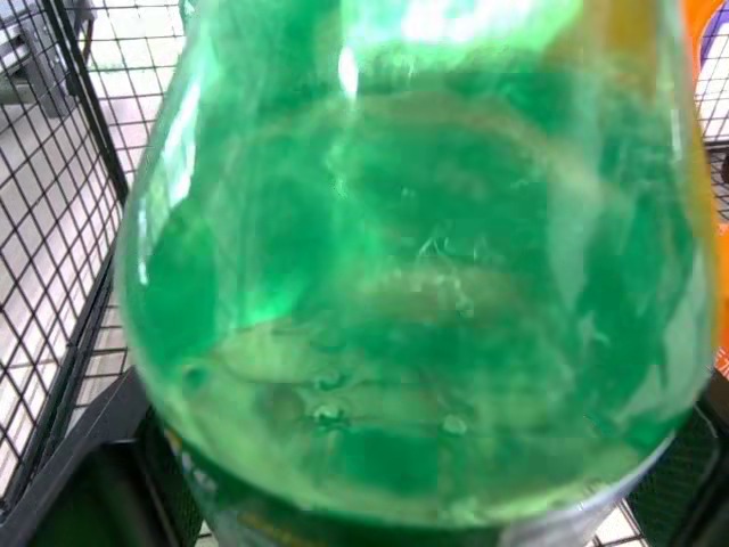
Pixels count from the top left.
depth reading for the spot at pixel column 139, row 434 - 0.063 m.
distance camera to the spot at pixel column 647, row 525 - 0.071 m.
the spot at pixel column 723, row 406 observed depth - 0.060 m.
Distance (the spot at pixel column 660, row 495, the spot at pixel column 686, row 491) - 0.005 m.
